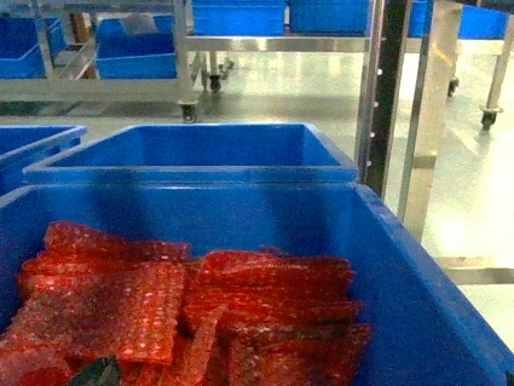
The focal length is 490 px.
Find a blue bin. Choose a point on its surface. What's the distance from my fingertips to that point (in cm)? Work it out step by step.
Where the fingertips would meet: at (310, 371), depth ~ 10.1 cm
Blue bin: at (232, 153), depth ~ 93.3 cm
Ahead = object depth - fingertip depth = 93.3 - 10.1 = 83.2 cm
Right of the fingertips ~ -7.5 cm
Down from the fingertips ~ -23.2 cm
Straight-line distance = sqrt(ahead**2 + right**2 + down**2) = sqrt(83.2**2 + (-7.5)**2 + (-23.2)**2) = 86.7 cm
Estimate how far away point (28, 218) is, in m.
0.455
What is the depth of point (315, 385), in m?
0.367
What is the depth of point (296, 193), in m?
0.491
